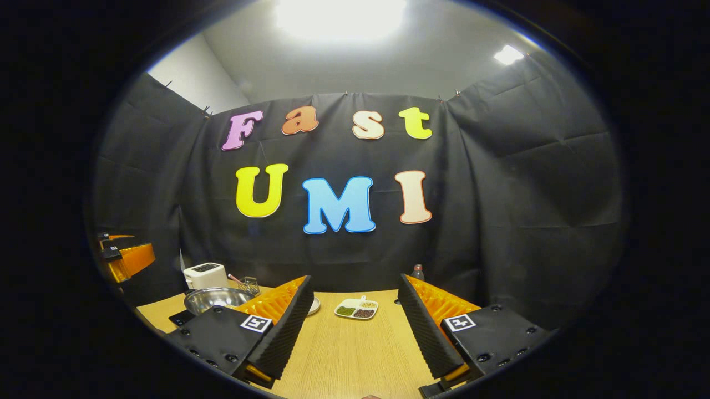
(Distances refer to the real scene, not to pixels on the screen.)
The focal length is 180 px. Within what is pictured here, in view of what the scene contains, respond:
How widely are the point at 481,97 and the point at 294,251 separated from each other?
1.474 metres

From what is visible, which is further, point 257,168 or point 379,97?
point 379,97

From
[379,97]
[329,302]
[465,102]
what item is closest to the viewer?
[329,302]

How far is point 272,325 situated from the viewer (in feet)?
0.218

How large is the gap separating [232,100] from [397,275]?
9.865 ft

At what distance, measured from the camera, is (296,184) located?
904 millimetres

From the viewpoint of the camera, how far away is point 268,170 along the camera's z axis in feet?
2.983

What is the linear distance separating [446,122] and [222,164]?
152.1 centimetres

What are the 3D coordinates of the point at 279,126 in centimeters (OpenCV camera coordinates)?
(-49.1, -55.8, 96.4)

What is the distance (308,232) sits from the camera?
0.868 metres

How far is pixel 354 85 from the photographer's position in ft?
6.716

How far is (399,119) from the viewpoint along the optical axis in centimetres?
99.2

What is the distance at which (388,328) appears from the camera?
1.503 feet

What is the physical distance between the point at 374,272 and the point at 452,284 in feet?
1.506

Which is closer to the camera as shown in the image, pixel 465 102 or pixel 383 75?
pixel 465 102

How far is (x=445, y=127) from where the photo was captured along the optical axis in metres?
0.976

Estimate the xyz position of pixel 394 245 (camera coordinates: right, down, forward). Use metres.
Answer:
(0.194, 0.241, 0.869)

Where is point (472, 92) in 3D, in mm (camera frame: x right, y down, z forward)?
(749, -815, 749)

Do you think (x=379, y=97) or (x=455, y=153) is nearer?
(x=455, y=153)

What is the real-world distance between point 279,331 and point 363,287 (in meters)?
0.877

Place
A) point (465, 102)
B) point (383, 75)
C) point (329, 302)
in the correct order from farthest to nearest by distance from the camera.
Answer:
point (383, 75) → point (465, 102) → point (329, 302)

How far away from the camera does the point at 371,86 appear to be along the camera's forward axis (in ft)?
6.717

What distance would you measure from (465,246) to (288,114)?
1377 millimetres
